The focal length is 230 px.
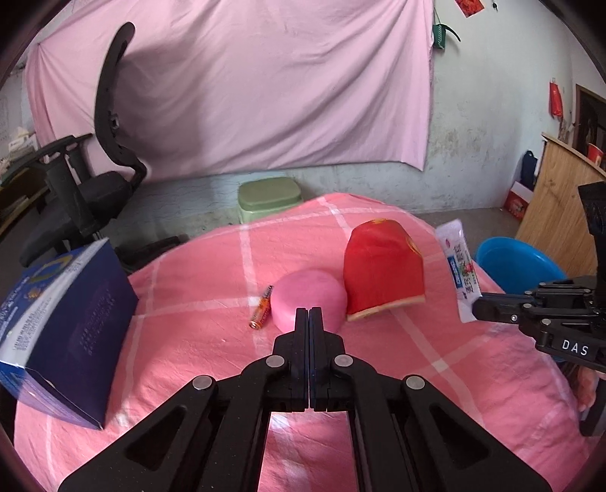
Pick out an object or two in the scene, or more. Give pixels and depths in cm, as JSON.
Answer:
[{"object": "green stool", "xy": [269, 196], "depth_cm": 80.7}, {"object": "pink checked cloth", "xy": [189, 340], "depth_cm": 14.2}, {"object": "wrapper", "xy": [456, 261], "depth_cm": 15.7}, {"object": "pink round puck", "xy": [315, 292], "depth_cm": 15.2}, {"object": "hanging pink sheet", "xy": [246, 84], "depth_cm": 67.7}, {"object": "small orange battery", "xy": [261, 312], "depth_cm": 16.2}]

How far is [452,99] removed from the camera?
34.21 inches

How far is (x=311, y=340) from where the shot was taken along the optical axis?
0.091m

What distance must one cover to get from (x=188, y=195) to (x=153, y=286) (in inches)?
34.49

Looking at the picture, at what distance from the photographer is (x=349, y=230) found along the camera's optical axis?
0.242 m

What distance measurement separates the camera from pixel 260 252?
0.711 feet

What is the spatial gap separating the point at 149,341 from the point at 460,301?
0.249m

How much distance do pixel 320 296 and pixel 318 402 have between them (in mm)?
89

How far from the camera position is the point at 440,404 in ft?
0.164

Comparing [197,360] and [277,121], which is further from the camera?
[277,121]

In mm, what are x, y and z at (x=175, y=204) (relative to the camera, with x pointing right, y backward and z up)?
(-590, -932, 235)

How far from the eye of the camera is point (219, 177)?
91.6 cm

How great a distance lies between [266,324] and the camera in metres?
0.157

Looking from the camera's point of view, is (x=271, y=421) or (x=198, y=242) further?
(x=198, y=242)

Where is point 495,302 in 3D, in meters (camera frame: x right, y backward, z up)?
(0.141, -0.126, -0.034)

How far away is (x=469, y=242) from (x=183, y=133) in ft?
4.994

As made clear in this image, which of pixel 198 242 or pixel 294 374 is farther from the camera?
pixel 198 242

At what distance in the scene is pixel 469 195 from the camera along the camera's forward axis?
132.6 centimetres
